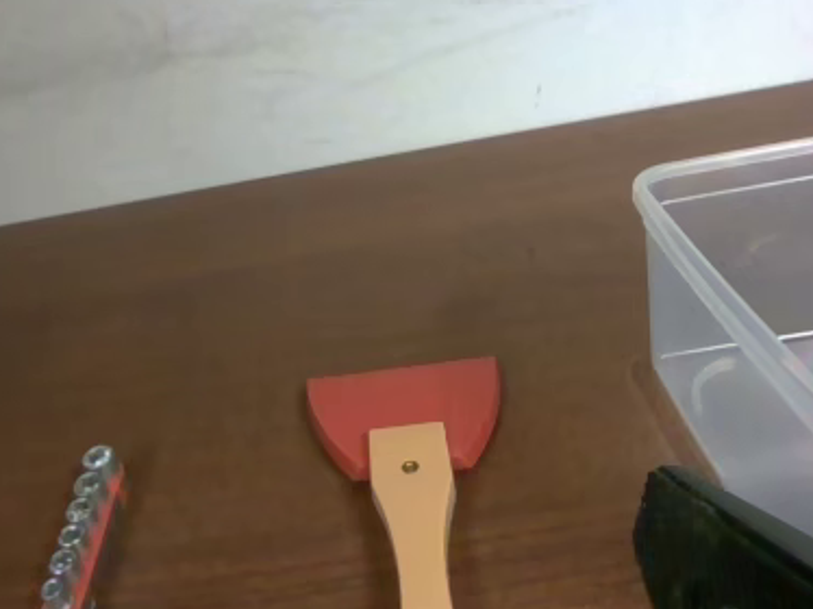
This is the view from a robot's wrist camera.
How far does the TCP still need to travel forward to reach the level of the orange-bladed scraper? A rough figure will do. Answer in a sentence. Along the gripper's pointing direction, the orange-bladed scraper lies ahead of the fingertips by 193 mm.
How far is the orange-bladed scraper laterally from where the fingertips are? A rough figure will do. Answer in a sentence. The lateral offset of the orange-bladed scraper from the gripper fingertips is 43 mm right.
